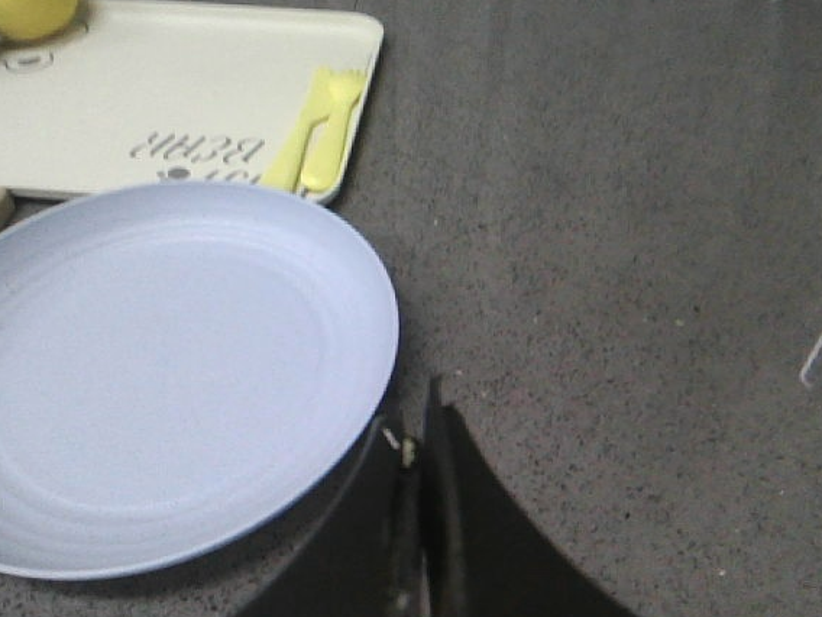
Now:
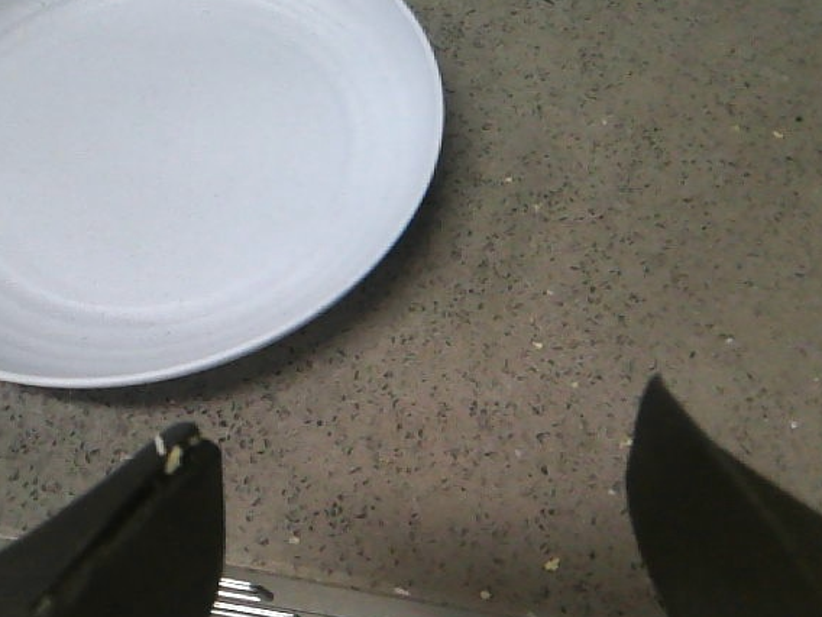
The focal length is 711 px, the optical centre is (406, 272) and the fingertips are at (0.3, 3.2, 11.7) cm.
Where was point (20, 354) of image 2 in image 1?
[38, 553]
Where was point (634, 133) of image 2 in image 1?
[560, 328]
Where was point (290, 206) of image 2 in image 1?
[272, 408]
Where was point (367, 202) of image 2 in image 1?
[339, 399]
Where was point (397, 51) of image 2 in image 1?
[360, 274]
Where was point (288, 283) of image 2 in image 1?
[271, 474]
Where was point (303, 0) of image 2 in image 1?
[281, 239]
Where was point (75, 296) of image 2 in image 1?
[85, 500]
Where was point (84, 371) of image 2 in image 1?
[93, 564]
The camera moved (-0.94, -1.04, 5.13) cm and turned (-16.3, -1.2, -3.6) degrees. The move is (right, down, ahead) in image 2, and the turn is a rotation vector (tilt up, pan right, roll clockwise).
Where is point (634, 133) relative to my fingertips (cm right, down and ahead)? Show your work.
Match in image 1: (560, 328)
Lens distortion: small
Corrected for the turn = (560, 328) rotated by (16.3, 1.2, 3.6) degrees = (581, 134)
Parallax in x = 581 - 634 = -53 px
Pixels from centre = 581 - 406 = 175 px
Depth = (focal length * move right - pixels from centre * move ahead) / parallax = (711 * (-0.94) - 175 * 5.13) / (-53) = (-668.34 - 897.75) / (-53) = -1566.09 / (-53) = 29.5 cm
Right of the camera = (x - centre x) * depth / focal length = (634 - 406) * 29.5 / 711 = 9.5 cm
Down from the camera = (y - centre y) * depth / focal length = (133 - 272) * 29.5 / 711 = -5.8 cm
Offset = (right, down, depth) - fingertips = (9.5, -5.8, 29.5) - (0.3, 3.2, 11.7) = (9.2, -9.0, 17.8) cm
Is that point where the fingertips would close? no
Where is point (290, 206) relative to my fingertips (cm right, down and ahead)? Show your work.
Match in image 1: (272, 408)
Lens distortion: small, but the shift is too small to rely on once the turn is undone
Depth by eye ≈ 27.9 cm
Right of the camera = (x - centre x) * depth / focal length = (290 - 406) * 27.9 / 711 = -4.6 cm
Down from the camera = (y - centre y) * depth / focal length = (206 - 272) * 27.9 / 711 = -2.6 cm
Offset = (right, down, depth) - fingertips = (-4.6, -2.6, 27.9) - (0.3, 3.2, 11.7) = (-4.9, -5.8, 16.2) cm
Is that point where the fingertips would close? no
